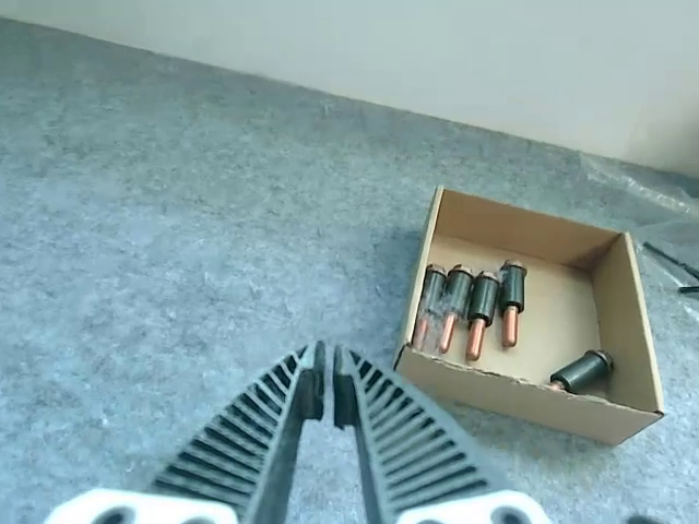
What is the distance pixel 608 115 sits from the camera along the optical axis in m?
0.502

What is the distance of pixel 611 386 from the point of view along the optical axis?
33.4cm

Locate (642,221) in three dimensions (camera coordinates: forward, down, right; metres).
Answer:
(0.469, -0.039, 0.266)

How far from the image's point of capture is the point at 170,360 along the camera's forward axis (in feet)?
1.022

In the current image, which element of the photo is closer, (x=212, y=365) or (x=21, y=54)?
(x=212, y=365)

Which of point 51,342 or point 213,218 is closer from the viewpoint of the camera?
point 51,342

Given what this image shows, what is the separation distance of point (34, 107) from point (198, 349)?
12.52 inches

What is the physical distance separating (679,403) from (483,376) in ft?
0.543

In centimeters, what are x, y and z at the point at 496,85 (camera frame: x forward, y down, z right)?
(50.4, -18.0, 13.7)

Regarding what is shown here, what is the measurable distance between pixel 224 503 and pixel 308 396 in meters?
0.039

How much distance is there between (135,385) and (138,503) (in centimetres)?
25.3

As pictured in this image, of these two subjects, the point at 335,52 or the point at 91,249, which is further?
the point at 335,52

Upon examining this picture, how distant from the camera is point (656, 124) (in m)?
0.498

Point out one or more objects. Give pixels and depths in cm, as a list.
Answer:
- short copper tip visible [582, 372]: 32.6 cm

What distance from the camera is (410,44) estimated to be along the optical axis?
0.491 m

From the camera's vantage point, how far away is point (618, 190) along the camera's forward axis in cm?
49.6

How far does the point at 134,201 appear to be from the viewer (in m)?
0.398

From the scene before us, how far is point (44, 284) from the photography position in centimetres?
33.6
